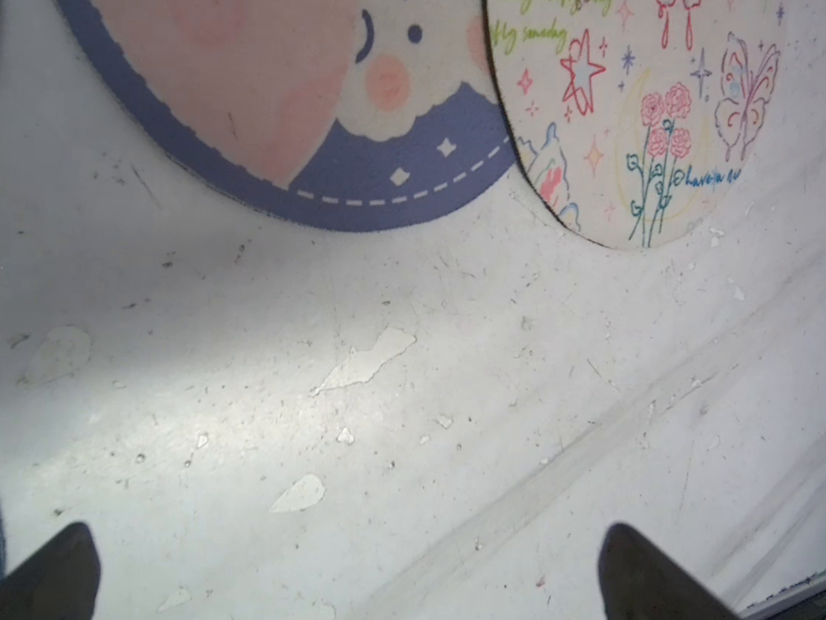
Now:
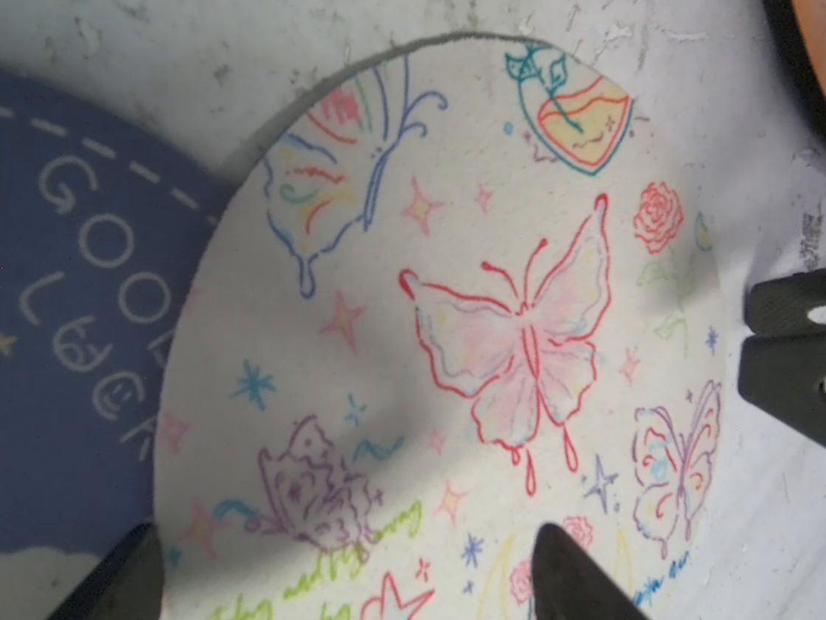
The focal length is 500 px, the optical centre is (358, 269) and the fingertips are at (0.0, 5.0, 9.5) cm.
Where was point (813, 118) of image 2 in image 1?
out of view
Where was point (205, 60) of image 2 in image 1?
out of view
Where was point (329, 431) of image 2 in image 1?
out of view
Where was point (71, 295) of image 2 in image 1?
out of view
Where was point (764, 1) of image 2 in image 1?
out of view
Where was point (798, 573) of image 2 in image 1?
[802, 258]
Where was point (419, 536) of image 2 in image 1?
[606, 20]
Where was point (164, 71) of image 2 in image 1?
out of view
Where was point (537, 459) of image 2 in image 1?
[671, 23]
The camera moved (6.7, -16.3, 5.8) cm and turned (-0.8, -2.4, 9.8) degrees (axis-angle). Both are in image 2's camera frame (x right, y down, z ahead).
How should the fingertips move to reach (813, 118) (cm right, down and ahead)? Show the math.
Same point in image 1: out of view, so can't triangulate
Depth ≈ 16.9 cm
Right of the camera ≈ 15.5 cm
Down from the camera ≈ -4.8 cm
From the fingertips = (right, down, depth) - fingertips = (15.5, -4.8, 16.9) - (0.0, 5.0, 9.5) = (15.5, -9.8, 7.4) cm
Between the fingers? no
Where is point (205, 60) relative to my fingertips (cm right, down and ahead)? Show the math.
Same point in image 1: out of view, so can't triangulate
Depth ≈ 9.2 cm
Right of the camera ≈ -2.8 cm
Down from the camera ≈ -3.6 cm
From the fingertips = (right, down, depth) - fingertips = (-2.8, -3.6, 9.2) - (0.0, 5.0, 9.5) = (-2.8, -8.6, -0.3) cm
Between the fingers? no
